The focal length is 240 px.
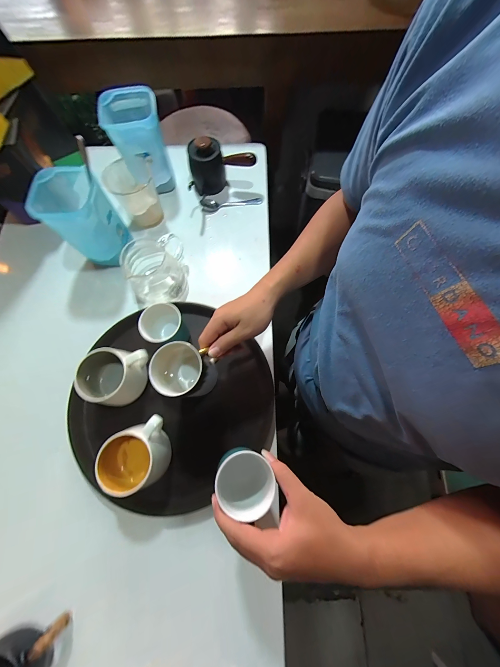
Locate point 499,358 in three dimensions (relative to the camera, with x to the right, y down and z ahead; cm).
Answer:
(14.7, 1.5, 14.4)

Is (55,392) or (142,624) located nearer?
(142,624)

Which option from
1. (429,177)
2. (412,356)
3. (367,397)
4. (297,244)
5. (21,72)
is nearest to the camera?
(429,177)

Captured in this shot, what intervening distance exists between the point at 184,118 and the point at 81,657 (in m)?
1.41

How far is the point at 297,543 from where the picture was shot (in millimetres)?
231

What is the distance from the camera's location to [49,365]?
0.52m

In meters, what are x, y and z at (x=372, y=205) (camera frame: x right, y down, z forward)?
(0.110, -0.114, 0.218)

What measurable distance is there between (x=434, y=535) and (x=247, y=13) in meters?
0.94

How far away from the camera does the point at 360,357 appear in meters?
0.28

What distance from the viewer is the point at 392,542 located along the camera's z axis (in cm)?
23.8

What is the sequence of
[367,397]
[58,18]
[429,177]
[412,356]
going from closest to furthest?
1. [429,177]
2. [412,356]
3. [367,397]
4. [58,18]

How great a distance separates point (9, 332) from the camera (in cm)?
47.0

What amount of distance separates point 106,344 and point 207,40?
1.976ft

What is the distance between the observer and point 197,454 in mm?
405

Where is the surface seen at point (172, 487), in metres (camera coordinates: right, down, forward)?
(-0.124, 0.244, 0.388)

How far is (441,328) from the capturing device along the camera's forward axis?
17.2 cm

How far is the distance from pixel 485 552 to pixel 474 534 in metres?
0.01

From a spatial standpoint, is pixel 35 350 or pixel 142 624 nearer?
pixel 142 624

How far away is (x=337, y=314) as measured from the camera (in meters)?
0.31

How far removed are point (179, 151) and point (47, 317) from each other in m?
0.49

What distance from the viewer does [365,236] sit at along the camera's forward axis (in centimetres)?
22.9

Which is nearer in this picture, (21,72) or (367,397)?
(367,397)

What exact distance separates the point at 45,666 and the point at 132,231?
703 millimetres
